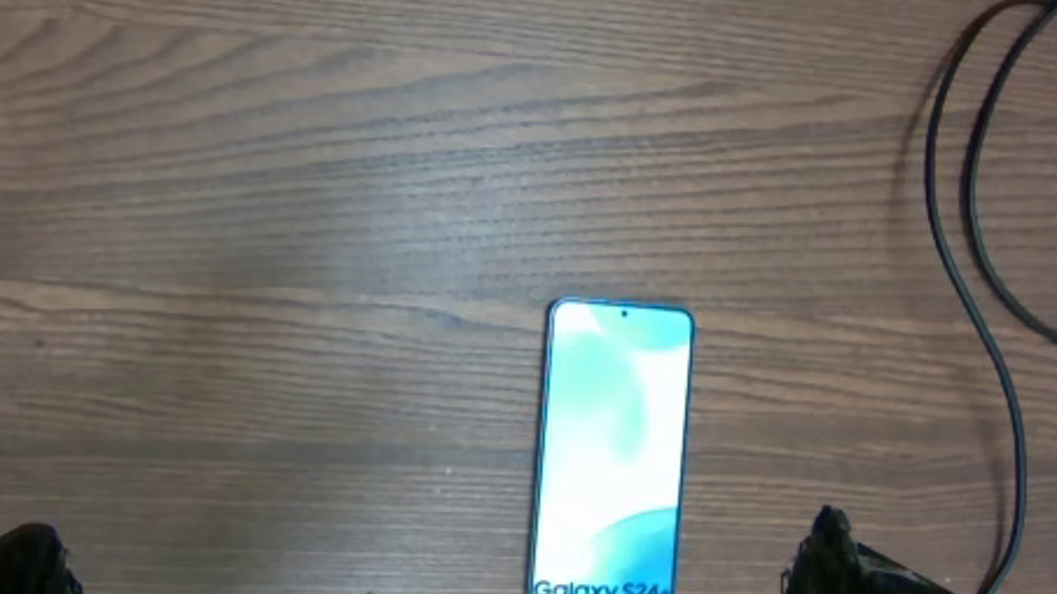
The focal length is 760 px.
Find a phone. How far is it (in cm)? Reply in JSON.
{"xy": [618, 356], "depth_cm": 37.8}
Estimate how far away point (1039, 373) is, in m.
0.423
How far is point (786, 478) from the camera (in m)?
0.401
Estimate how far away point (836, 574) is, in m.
0.089
